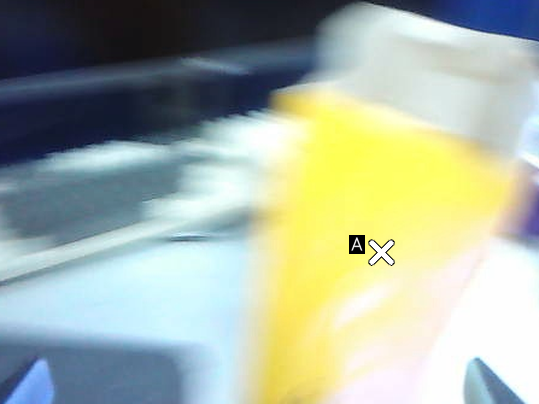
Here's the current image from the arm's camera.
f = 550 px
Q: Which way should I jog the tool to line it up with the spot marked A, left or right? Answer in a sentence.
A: Pretty sure it's right.
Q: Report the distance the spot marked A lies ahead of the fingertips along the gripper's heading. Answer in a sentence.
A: The spot marked A is 11.5 centimeters ahead.
